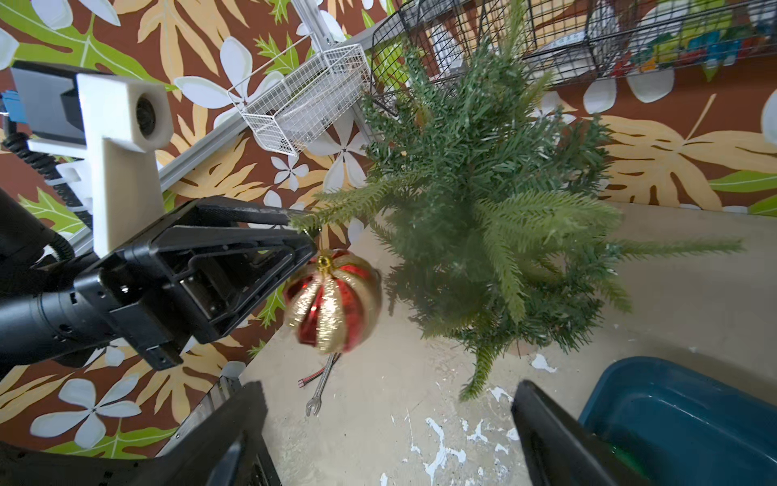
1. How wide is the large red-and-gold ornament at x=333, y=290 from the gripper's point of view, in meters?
0.07 m.
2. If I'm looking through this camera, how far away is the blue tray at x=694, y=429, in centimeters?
28 cm.
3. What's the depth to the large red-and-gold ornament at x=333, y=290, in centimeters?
19 cm.
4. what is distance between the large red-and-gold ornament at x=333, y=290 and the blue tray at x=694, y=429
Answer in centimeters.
40 cm.
